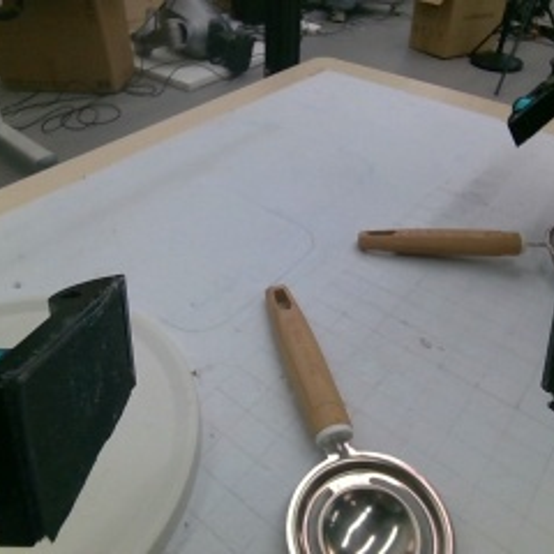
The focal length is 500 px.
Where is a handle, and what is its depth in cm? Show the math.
Location: (308, 370)
Edge pixels: (288, 373), (324, 358)
Span in the image = sqrt((324 - 288)^2 + (373 - 358)^2) = 39 px
True span: about 2.2 cm
Depth = focal length * true span / span in the image = 500 * 2.2 / 39 = 28.2 cm
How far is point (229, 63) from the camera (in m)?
2.433
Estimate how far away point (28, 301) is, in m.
0.325
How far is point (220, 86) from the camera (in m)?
2.360
